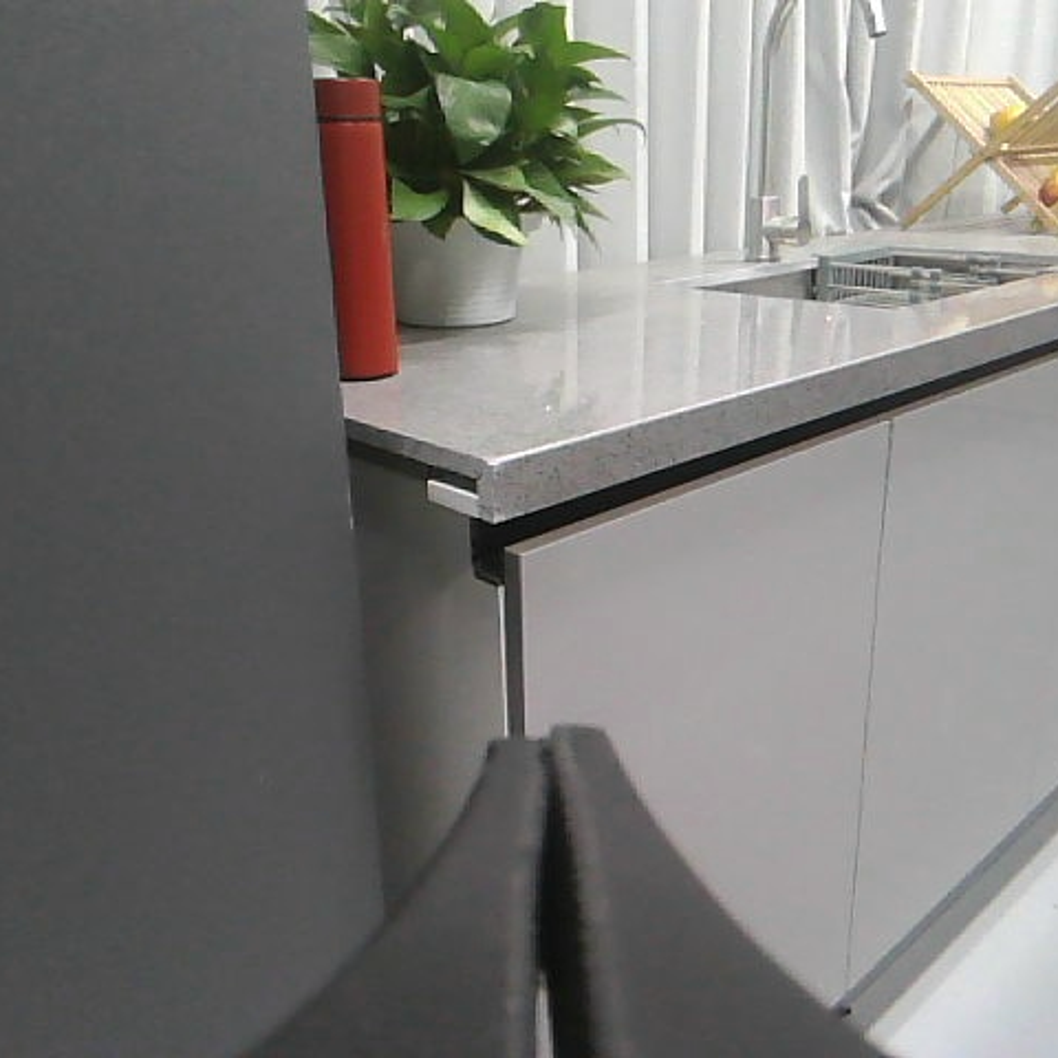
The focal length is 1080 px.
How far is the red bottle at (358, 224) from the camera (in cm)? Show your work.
Actual size ≈ 23.8 cm
Endpoints: (346, 78), (372, 377)
Apparent size = sqrt((372 - 346)^2 + (377 - 78)^2) = 300 px
Distance = focal length * actual size / apparent size = 1080 * 23.8 / 300 = 85.7 cm
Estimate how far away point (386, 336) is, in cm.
94.3
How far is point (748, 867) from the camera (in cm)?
110.1
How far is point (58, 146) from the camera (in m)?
0.509
